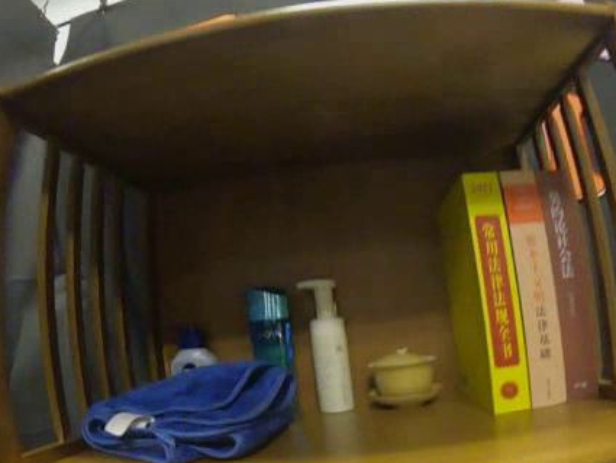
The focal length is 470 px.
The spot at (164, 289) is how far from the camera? 70.3 centimeters
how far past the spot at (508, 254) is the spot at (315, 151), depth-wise 19.2 centimeters
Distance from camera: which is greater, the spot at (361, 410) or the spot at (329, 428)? the spot at (361, 410)
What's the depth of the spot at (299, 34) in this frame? 39.7 centimeters
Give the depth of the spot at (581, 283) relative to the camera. 44.7 centimeters
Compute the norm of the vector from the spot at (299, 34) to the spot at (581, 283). 40.7 centimeters
